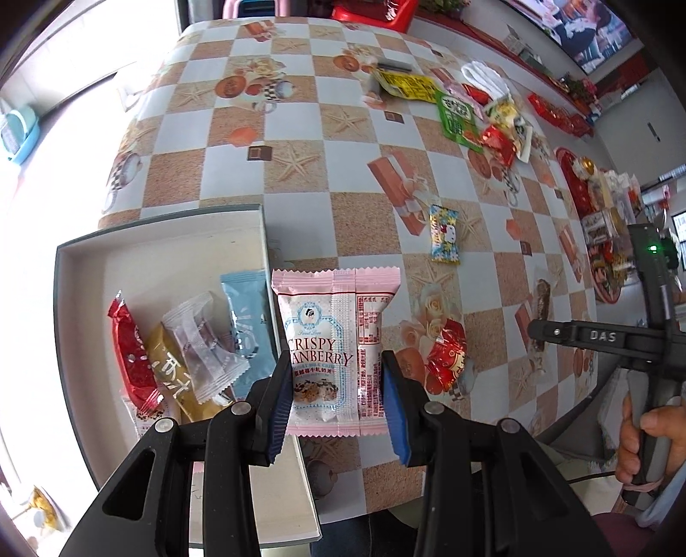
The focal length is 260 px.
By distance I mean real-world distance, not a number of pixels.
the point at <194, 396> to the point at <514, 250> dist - 390 mm.
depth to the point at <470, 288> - 265 mm.
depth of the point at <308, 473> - 200 mm.
